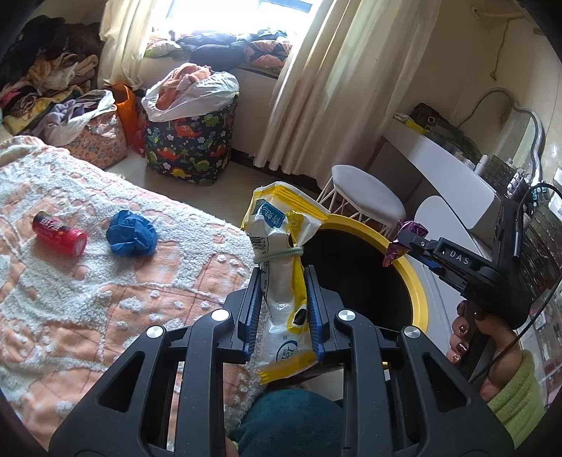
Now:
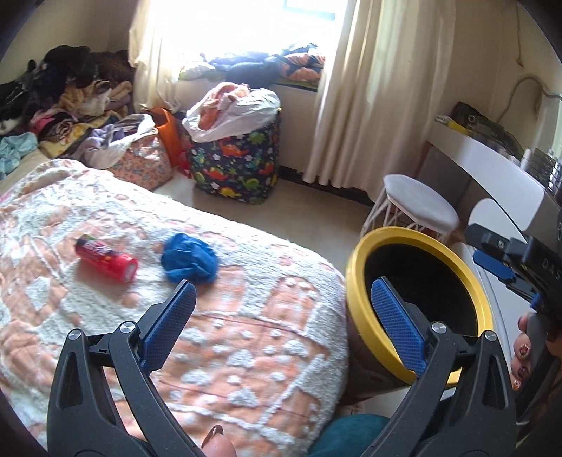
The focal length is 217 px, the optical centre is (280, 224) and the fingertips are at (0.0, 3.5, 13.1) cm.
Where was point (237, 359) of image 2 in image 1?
[170, 327]
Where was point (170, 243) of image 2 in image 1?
[115, 219]
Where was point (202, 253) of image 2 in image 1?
[143, 229]
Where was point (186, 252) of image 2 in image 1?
[128, 228]
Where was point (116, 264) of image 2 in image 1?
[67, 239]
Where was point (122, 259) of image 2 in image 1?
[73, 234]
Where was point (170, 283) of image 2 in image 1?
[114, 256]
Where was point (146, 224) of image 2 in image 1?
[96, 202]
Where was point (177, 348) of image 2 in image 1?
[118, 316]
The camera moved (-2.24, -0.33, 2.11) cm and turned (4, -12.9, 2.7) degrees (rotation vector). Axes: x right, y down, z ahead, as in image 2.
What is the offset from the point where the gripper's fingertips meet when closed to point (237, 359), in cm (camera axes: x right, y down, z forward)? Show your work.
Same point in image 1: (170, 327)
Lens distortion: too large to triangulate
Estimated depth ~ 15.8 cm
Right of the camera ~ -3.8 cm
Down from the camera ~ 11.7 cm
Offset = (right, down, depth) - fingertips = (-3.8, 11.7, 15.8) - (0.0, 3.5, 13.1) = (-3.8, 8.2, 2.7) cm
Between the fingers? no
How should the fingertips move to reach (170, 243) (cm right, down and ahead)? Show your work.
Same point in image 1: (115, 219)
Lens distortion: too large to triangulate
Estimated depth ~ 21.8 cm
Right of the camera ~ -12.3 cm
Down from the camera ~ 2.2 cm
Offset = (right, down, depth) - fingertips = (-12.3, 2.2, 21.8) - (0.0, 3.5, 13.1) = (-12.3, -1.3, 8.7) cm
Between the fingers? no
